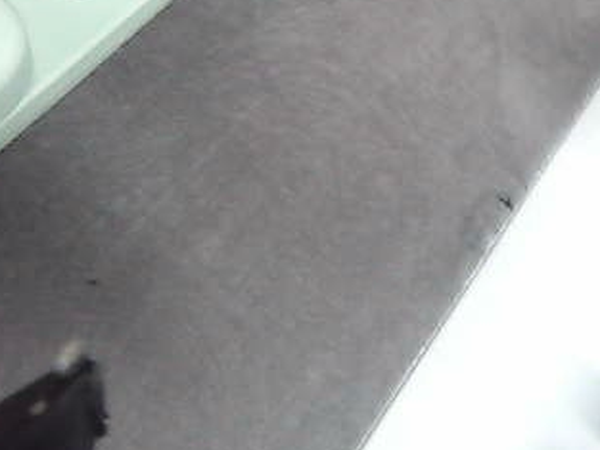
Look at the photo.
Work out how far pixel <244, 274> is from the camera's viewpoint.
16.7 inches or so.
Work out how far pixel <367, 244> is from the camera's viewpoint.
17.5 inches or so.
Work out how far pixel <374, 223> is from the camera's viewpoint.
17.7 inches or so.
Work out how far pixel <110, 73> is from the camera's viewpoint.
17.2 inches or so.
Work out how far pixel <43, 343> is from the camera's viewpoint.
15.5 inches or so.
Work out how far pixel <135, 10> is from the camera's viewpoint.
15.3 inches or so.
